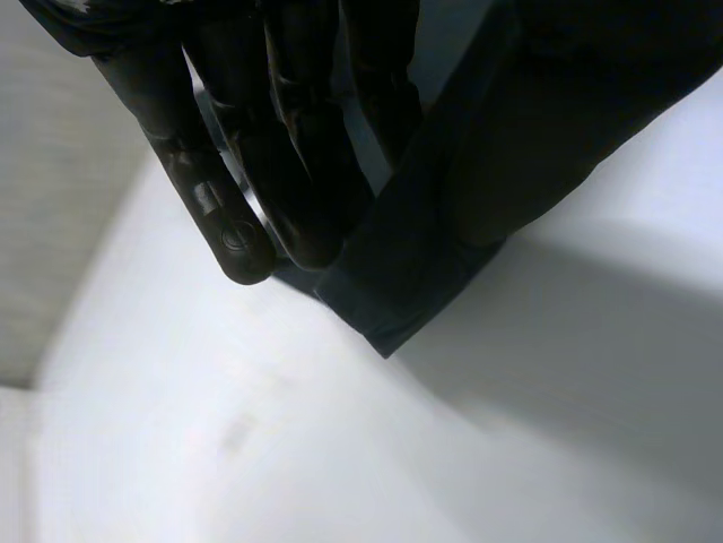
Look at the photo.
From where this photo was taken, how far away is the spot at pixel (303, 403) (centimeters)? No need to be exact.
25 centimeters
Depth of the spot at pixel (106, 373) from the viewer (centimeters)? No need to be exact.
48 centimeters
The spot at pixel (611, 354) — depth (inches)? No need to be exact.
6 inches
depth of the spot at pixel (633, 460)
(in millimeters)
139 millimeters
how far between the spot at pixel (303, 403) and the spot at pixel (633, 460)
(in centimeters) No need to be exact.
16 centimeters
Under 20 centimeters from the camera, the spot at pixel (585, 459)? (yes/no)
Yes
